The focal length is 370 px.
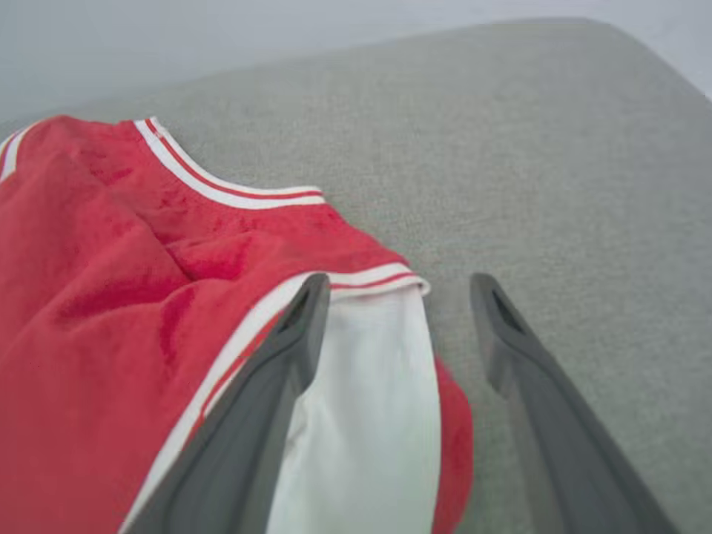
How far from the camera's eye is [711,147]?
197 mm

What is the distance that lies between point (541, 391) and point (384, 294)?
91mm

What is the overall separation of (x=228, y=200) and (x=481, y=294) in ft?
0.56

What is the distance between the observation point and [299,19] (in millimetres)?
445

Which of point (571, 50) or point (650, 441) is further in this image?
point (571, 50)

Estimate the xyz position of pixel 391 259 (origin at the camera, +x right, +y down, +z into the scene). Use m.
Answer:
(0.016, -0.004, 0.168)

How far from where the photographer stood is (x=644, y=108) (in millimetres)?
223

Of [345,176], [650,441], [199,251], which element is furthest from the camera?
[345,176]

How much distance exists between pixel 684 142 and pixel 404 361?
0.23 metres

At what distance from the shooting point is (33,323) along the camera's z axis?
0.14 m

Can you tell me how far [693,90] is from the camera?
0.758 feet

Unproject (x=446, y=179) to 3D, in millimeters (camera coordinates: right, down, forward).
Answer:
(53, -52, 208)

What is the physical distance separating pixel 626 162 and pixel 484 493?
19.9cm

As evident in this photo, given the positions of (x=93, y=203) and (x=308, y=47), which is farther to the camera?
(x=308, y=47)

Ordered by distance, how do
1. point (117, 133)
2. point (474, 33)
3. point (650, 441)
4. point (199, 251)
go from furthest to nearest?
1. point (474, 33)
2. point (117, 133)
3. point (199, 251)
4. point (650, 441)

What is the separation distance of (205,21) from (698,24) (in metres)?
0.69

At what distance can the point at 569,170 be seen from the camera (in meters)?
0.20

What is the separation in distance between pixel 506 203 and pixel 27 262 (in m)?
0.22

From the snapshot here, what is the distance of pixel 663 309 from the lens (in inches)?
5.94

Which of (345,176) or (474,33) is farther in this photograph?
(474,33)

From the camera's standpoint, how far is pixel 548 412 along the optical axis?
0.07 metres

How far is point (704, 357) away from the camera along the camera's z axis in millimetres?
138

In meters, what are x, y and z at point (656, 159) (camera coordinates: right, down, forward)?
(0.182, -0.065, 0.197)
